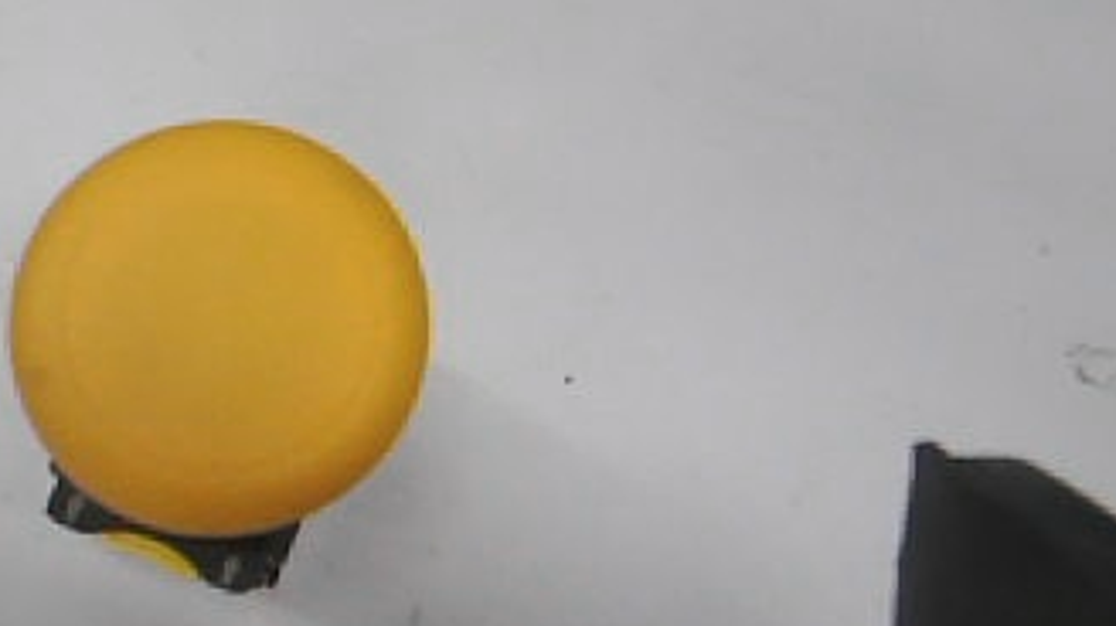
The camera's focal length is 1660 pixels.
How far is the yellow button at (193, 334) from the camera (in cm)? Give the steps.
Physical span: about 3.8 cm
Edges: (23, 265), (407, 422)
Apparent span = sqrt((407 - 23)^2 + (422 - 265)^2) = 415 px
Distance from the camera = focal length * physical span / apparent span = 1660 * 3.8 / 415 = 15.2 cm
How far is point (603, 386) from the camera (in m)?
0.233
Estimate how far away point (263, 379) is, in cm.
15.2
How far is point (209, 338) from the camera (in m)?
0.152
